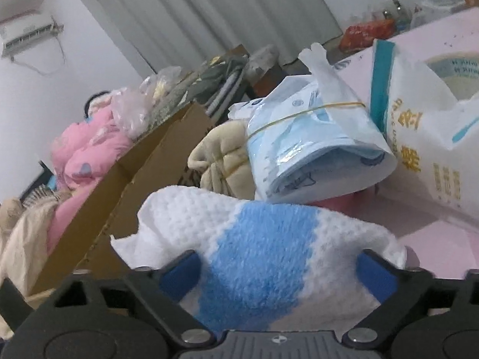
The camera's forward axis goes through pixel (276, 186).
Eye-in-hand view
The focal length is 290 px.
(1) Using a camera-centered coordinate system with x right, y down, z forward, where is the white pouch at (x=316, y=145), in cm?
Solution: (2.1, -2.2, 16.2)
